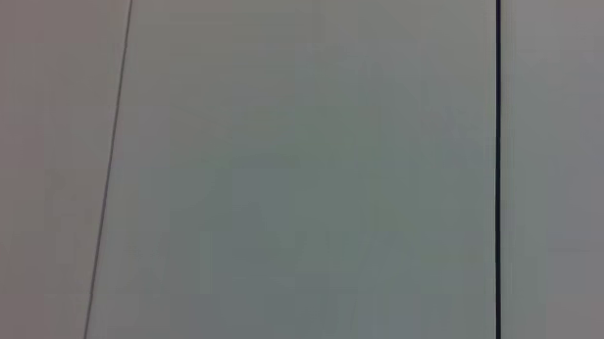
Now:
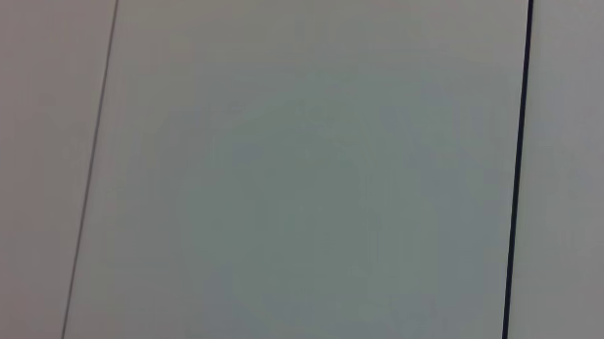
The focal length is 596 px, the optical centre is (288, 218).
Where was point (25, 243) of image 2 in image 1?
[35, 322]
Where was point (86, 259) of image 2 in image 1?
[95, 335]
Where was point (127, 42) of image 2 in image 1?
[131, 129]
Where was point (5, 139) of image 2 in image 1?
[15, 223]
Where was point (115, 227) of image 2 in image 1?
[122, 303]
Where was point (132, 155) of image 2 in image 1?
[138, 233]
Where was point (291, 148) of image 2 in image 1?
[288, 221]
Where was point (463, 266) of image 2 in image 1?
[454, 326]
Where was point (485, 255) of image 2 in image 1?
[475, 315]
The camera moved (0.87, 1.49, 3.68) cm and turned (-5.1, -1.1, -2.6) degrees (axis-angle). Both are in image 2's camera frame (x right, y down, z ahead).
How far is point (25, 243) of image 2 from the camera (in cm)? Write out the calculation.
Same point in image 1: (35, 322)
Lens distortion: small
Without the rotation = (35, 322) rotated by (5.1, 1.1, 2.6) degrees = (48, 256)
Shift in x = 48 - 25 = 23 px
Pixels from centre = 48 - 288 = -240 px
Depth = (focal length * move right - pixels from centre * move ahead) / shift = (596 * 0.87 - (-240) * 3.68) / 23 = (518.52 - (-883.2)) / 23 = 1401.72 / 23 = 60.9 cm
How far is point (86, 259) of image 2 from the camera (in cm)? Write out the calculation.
Same point in image 1: (95, 335)
Lens distortion: small
Without the rotation = (95, 335) rotated by (5.1, 1.1, 2.6) degrees = (106, 272)
Shift in x = 106 - 86 = 20 px
Pixels from centre = 106 - 288 = -182 px
Depth = (focal length * move right - pixels from centre * move ahead) / shift = (596 * 0.87 - (-182) * 3.68) / 20 = (518.52 - (-669.76)) / 20 = 1188.28 / 20 = 59.4 cm
